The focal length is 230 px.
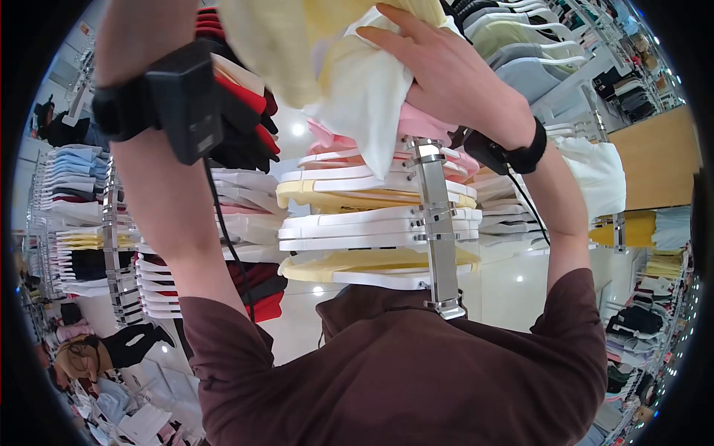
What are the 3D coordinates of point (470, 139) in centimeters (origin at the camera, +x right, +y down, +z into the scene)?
(12.8, -10.1, 23.2)

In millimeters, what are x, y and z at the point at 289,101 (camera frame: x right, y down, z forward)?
(-68, -119, 186)

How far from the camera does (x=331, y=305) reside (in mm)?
596

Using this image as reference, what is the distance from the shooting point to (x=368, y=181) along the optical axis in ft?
1.159

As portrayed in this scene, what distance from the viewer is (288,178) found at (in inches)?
17.48

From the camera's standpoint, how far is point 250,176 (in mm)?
509

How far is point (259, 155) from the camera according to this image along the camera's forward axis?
29.93 inches

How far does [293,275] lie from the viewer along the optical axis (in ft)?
1.391

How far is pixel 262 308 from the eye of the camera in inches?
22.20

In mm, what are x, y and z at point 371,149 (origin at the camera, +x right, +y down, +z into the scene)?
(13, -90, 259)

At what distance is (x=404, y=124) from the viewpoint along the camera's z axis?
22.9 centimetres

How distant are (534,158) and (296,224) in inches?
15.61

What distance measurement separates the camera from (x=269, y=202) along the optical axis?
0.591m

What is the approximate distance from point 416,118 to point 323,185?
0.727 ft

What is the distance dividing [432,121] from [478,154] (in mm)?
76
